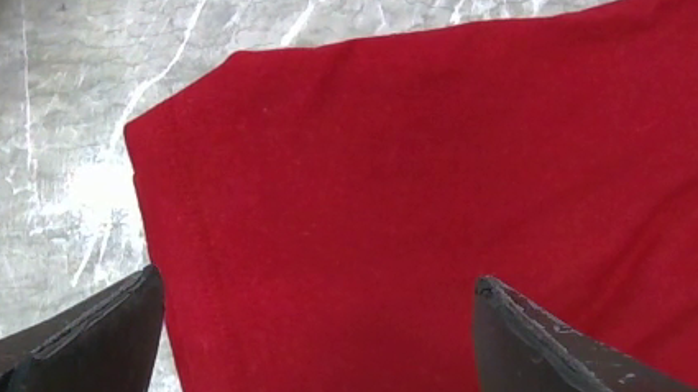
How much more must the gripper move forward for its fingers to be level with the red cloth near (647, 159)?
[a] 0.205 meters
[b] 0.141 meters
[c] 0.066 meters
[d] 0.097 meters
[b] 0.141 meters
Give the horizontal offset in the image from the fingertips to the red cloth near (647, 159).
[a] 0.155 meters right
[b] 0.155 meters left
[a] 0.155 meters right
